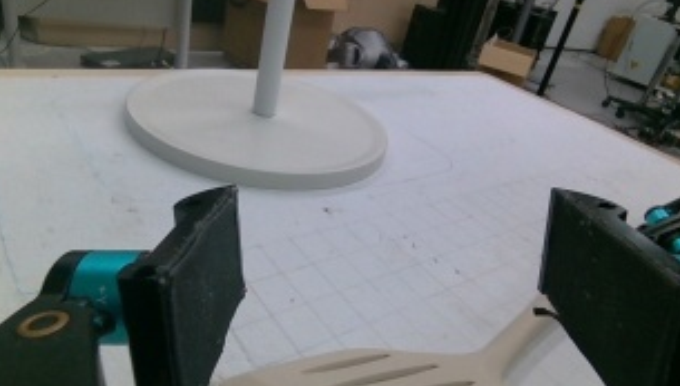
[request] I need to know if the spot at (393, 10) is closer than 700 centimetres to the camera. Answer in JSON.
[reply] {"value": true}
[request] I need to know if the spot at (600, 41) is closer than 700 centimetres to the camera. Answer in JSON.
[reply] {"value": true}
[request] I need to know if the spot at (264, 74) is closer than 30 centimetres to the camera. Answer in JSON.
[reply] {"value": false}
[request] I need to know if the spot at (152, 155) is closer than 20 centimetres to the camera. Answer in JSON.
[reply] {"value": false}
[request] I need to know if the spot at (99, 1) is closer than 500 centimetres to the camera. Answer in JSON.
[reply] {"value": true}
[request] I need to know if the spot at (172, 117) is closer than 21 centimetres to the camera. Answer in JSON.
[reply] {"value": false}
